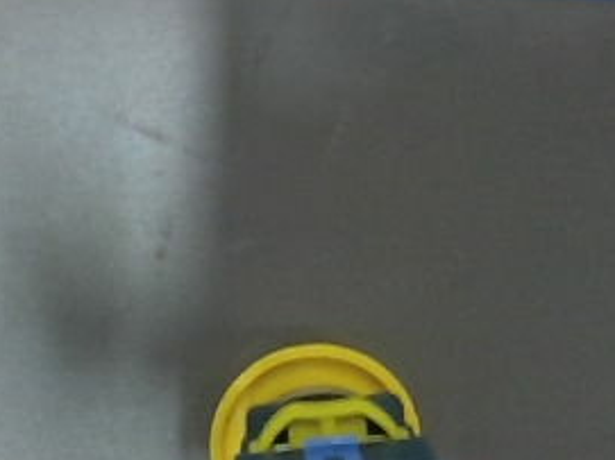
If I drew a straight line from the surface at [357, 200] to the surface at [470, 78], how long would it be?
Roughly 3.0 cm in a straight line.
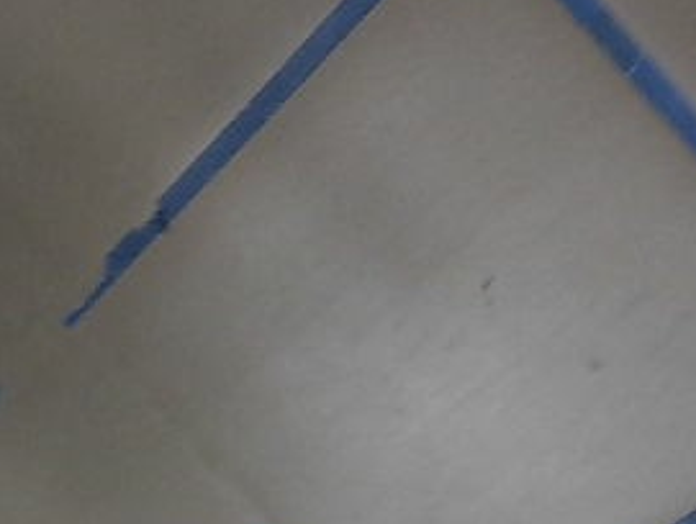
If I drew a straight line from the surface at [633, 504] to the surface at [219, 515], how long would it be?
Roughly 18.5 cm in a straight line.
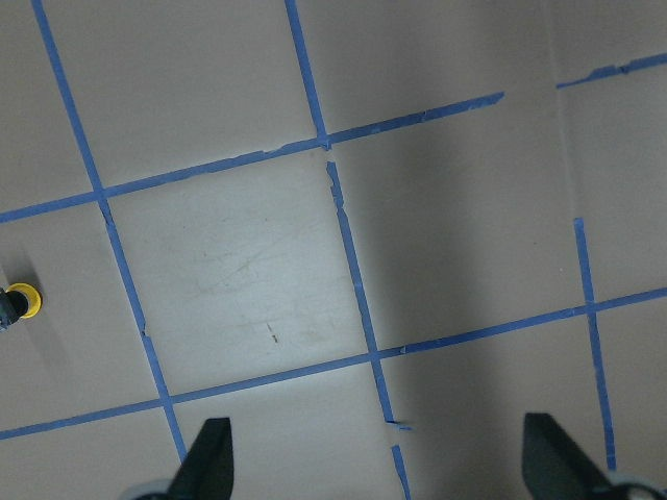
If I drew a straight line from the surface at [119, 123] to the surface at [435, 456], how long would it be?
Roughly 50.1 cm in a straight line.
